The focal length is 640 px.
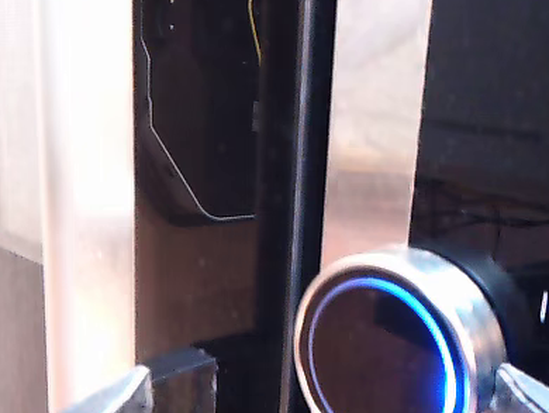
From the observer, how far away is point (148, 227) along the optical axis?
19.2 centimetres

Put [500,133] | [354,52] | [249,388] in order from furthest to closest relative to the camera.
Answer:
1. [249,388]
2. [354,52]
3. [500,133]

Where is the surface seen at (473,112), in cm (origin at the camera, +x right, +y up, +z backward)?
(4.2, 2.0, -13.4)

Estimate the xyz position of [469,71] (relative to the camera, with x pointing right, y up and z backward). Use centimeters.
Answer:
(4.1, 2.8, -13.4)

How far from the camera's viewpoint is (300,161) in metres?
0.169

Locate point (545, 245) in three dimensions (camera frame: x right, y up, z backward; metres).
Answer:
(0.055, -0.008, -0.126)

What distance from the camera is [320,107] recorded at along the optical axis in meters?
0.164

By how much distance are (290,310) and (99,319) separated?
51mm

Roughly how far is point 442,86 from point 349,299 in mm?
51

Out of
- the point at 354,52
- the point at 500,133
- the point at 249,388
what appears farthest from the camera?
the point at 249,388

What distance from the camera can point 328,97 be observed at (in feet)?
0.530

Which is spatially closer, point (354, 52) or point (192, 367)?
point (354, 52)

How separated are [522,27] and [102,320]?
0.123 meters

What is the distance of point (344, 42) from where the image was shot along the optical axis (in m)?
0.155

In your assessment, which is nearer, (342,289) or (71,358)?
(342,289)

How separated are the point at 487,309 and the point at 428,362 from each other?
17 mm

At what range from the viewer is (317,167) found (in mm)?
166

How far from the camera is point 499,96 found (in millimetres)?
130

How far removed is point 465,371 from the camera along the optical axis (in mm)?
124

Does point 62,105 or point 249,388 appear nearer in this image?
point 62,105

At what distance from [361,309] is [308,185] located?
42 mm

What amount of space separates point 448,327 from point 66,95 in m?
0.102

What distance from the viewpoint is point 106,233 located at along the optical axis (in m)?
0.167
